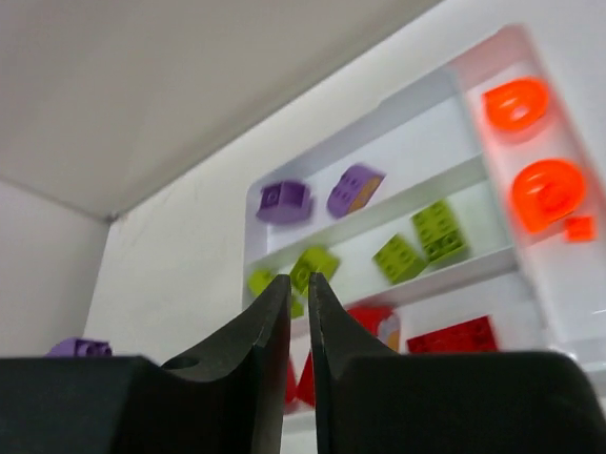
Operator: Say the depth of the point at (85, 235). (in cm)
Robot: Around 87.9cm
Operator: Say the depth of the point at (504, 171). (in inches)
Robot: Around 12.7in
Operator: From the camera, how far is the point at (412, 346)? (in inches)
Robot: Around 11.7in
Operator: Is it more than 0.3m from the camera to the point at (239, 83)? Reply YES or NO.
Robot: YES
